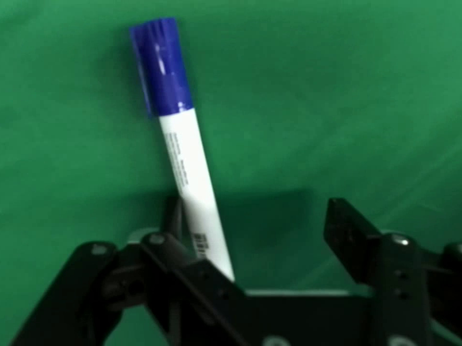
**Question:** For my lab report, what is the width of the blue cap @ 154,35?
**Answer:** 1.9cm

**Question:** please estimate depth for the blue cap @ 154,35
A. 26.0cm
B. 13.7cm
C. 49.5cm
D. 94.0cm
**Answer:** B

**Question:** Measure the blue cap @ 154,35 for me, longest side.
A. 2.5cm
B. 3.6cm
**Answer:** B

